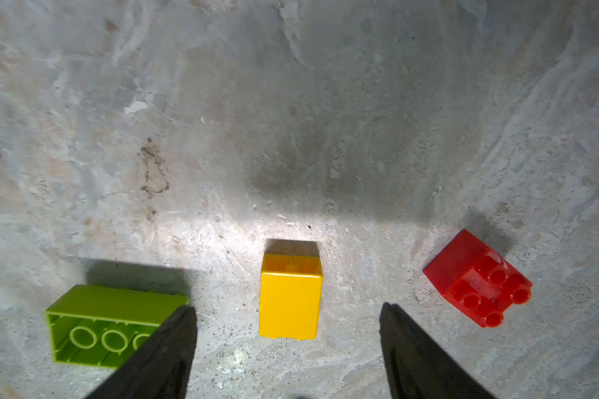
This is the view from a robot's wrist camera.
**Question:** Q: how far are the fingertips from the yellow lego brick at <290, 274>?
**Answer:** 2.9 cm

**Question:** Please check if the fingers are aligned to the long lime green lego brick at <102, 321> within 4 cm.
**Answer:** no

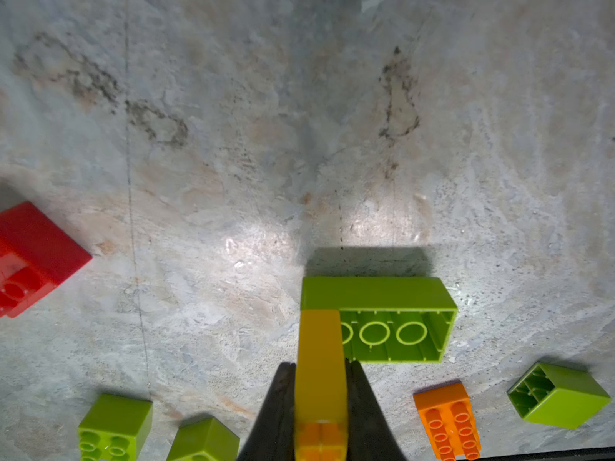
**Question:** Q: how far are the fingertips from the long lime green brick at <397, 312>?
**Answer:** 4.2 cm

